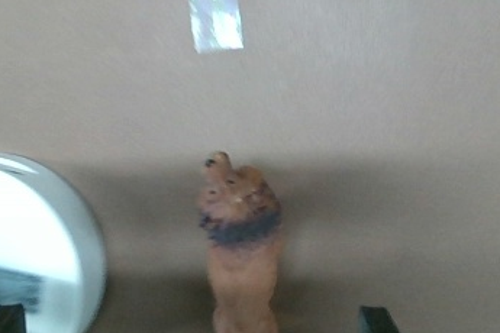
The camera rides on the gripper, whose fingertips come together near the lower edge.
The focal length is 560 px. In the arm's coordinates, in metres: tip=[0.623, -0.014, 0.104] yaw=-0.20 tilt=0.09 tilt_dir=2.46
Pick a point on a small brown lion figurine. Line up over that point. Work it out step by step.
Small brown lion figurine: at (239, 206)
Spot straight below the gripper: (215, 254)
Offset right in the picture ≈ 0.011 m
Offset up in the picture ≈ 0.022 m
Picture right, in the arm's axes = (cos(yaw), sin(yaw)) = (cos(-0.20), sin(-0.20)) = (0.980, -0.199)
Picture up, in the arm's axes = (-sin(yaw), cos(yaw)) = (0.199, 0.980)
Move = offset right × picture right + offset up × picture up = 0.011 × (0.980, -0.199) + 0.022 × (0.199, 0.980) = (0.015, 0.019) m
New position = tip + move = (0.623, -0.014) + (0.015, 0.019) = (0.638, 0.005) m
Distance to move = √(0.015² + 0.019²) = 0.024 m
Lined up before the move (within 0.02 m)? 0.024 ≥ 0.02, so no
